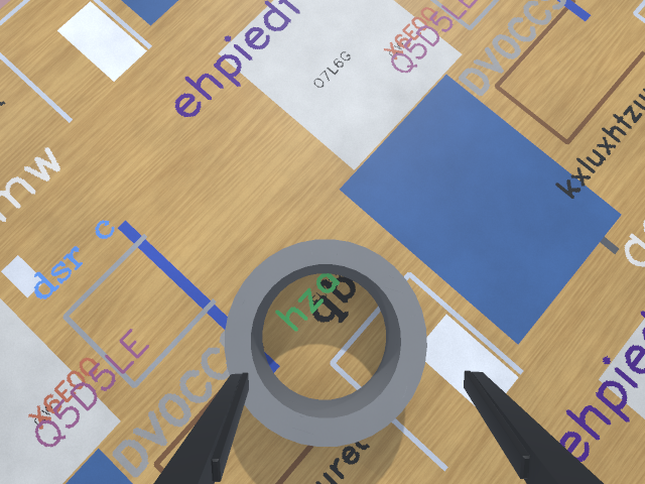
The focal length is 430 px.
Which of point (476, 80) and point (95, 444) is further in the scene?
point (476, 80)

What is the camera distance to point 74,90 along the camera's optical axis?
291mm

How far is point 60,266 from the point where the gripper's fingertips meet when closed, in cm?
22.8

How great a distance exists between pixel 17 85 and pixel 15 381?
0.193 m

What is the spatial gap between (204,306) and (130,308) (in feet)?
0.148

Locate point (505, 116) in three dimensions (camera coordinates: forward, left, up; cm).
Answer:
(29.2, -12.4, 8.5)

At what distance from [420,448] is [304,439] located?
84mm

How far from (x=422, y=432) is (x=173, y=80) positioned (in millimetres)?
277

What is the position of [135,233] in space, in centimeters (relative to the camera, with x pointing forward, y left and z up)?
(27.5, 11.9, 0.5)

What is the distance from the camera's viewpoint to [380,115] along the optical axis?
29.1cm

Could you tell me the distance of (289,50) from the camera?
0.298m

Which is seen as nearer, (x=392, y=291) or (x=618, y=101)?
(x=392, y=291)

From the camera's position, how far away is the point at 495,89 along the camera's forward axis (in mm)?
295

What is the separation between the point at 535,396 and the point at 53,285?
0.303m

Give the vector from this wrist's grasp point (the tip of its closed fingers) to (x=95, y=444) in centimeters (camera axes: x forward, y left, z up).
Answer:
(12.7, 14.3, -7.8)

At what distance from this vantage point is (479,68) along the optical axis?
298 millimetres

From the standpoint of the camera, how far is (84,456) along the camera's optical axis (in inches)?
9.91

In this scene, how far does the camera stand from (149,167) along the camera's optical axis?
0.282 meters

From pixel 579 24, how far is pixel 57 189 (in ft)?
1.223

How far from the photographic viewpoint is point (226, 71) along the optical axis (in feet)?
0.968

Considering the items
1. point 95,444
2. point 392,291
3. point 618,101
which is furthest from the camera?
point 618,101

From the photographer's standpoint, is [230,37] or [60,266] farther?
[230,37]

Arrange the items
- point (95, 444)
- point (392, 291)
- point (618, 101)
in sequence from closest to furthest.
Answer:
1. point (392, 291)
2. point (95, 444)
3. point (618, 101)

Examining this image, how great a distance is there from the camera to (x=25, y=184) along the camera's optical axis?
0.279 m

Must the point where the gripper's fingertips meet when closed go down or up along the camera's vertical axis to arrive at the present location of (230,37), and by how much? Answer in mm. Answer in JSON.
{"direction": "up", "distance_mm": 181}

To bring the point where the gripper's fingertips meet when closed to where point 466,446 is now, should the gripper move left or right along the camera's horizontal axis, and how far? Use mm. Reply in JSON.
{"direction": "right", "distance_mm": 75}

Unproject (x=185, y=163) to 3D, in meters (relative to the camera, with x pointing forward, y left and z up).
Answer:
(0.283, 0.090, 0.051)
